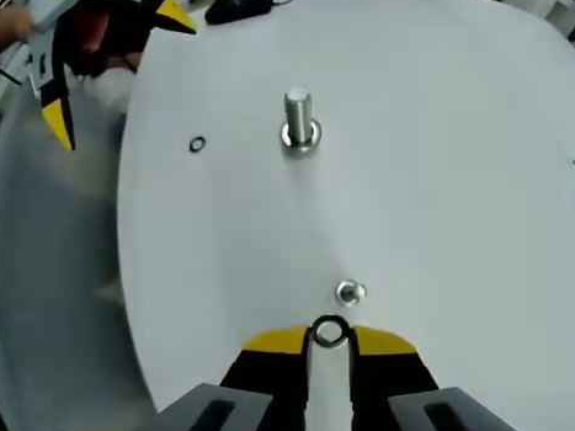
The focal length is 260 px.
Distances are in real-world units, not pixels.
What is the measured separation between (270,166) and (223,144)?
5.6 centimetres

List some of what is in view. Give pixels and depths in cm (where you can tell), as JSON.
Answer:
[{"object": "large upright bolt", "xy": [299, 117], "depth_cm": 18.8}, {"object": "loose washer", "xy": [197, 145], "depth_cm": 25.1}, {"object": "small upright bolt", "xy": [350, 293], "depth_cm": 19.1}, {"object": "small washer", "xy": [330, 333]}]

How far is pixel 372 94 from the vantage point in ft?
0.813

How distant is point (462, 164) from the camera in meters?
0.213

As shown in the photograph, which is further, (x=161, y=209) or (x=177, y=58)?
(x=177, y=58)

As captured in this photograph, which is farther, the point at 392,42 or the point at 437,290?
the point at 392,42

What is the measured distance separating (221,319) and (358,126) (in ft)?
0.705

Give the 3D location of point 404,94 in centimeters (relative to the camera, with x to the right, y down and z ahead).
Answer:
(12.6, -13.5, 24.5)

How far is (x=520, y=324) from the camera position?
0.516 feet

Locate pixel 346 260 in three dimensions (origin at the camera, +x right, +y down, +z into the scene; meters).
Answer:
(0.046, 0.036, 0.200)

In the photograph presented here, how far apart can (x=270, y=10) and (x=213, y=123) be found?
238 millimetres

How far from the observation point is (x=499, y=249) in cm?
18.3

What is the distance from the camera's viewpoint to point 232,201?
22.7cm

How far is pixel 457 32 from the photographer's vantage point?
0.282 meters

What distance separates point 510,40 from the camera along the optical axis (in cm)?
27.8

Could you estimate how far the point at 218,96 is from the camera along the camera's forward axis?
0.269 m

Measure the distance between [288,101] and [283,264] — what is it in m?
0.123

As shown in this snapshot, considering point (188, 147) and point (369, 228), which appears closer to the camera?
point (369, 228)
